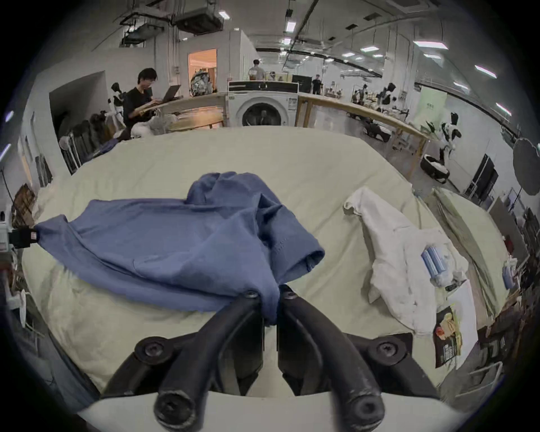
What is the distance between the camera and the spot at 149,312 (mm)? 188 millimeters
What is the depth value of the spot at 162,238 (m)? 0.262 meters
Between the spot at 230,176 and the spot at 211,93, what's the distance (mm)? 1518 millimeters
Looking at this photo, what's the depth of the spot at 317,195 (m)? 0.394 meters
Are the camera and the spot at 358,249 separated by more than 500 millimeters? no
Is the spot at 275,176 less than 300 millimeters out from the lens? no
